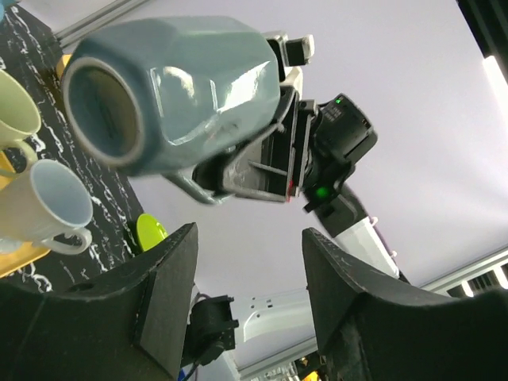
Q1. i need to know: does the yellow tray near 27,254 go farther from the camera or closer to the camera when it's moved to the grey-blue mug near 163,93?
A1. closer

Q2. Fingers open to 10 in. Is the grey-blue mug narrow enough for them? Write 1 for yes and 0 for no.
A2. 1

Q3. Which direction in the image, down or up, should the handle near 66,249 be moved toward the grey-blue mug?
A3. up

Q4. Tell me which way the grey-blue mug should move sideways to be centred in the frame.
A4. right

